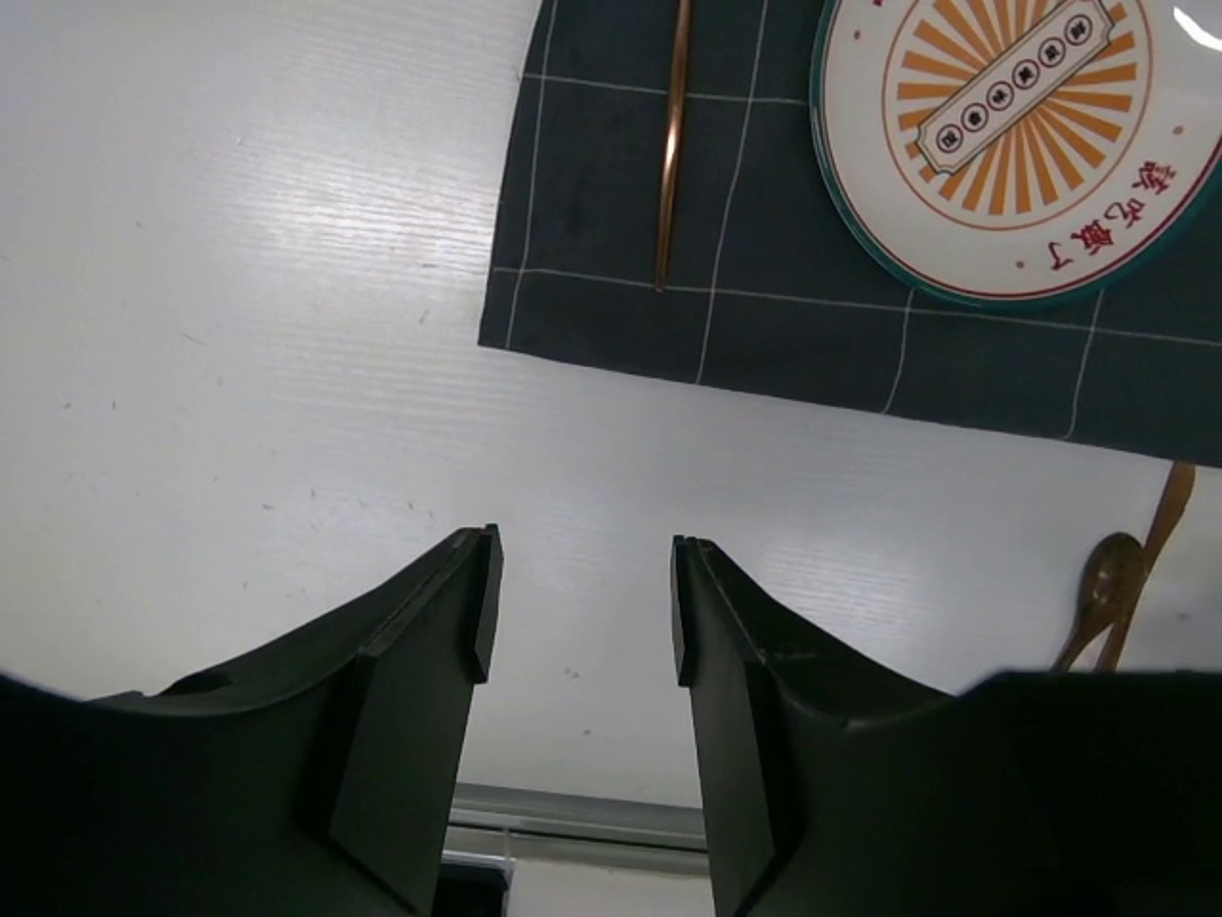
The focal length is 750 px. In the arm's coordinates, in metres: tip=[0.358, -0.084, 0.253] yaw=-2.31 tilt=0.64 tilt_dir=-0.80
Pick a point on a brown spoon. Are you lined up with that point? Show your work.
Brown spoon: at (1114, 572)
Going straight down, the gripper lands at: (580, 385)
Error right in the image ≈ 0.293 m
Error up in the image ≈ -0.102 m
Image right, in the arm's axes = (cos(yaw), sin(yaw)) = (cos(-2.31), sin(-2.31)) = (-0.674, -0.739)
Image up, in the arm's axes = (-sin(yaw), cos(yaw)) = (0.739, -0.674)
Move = error right × image right + error up × image up = 0.293 × (-0.674, -0.739) + (-0.102) × (0.739, -0.674) = (-0.273, -0.148) m
New position = tip + move = (0.358, -0.084) + (-0.273, -0.148) = (0.085, -0.232) m
Distance to move = √((-0.273)² + (-0.148)²) = 0.311 m
Lined up (within 0.02 m)? 0.311 ≥ 0.02, so no
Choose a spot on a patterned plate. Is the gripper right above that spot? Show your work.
Patterned plate: at (1012, 148)
Going straight down, the gripper lands at: (580, 385)
Error right in the image ≈ 0.205 m
Error up in the image ≈ 0.114 m
Image right, in the arm's axes = (cos(yaw), sin(yaw)) = (cos(-2.31), sin(-2.31)) = (-0.674, -0.739)
Image up, in the arm's axes = (-sin(yaw), cos(yaw)) = (0.739, -0.674)
Move = error right × image right + error up × image up = 0.205 × (-0.674, -0.739) + 0.114 × (0.739, -0.674) = (-0.054, -0.228) m
New position = tip + move = (0.358, -0.084) + (-0.054, -0.228) = (0.304, -0.312) m
Distance to move = √((-0.054)² + (-0.228)²) = 0.234 m
Lined up (within 0.02 m)? 0.234 ≥ 0.02, so no
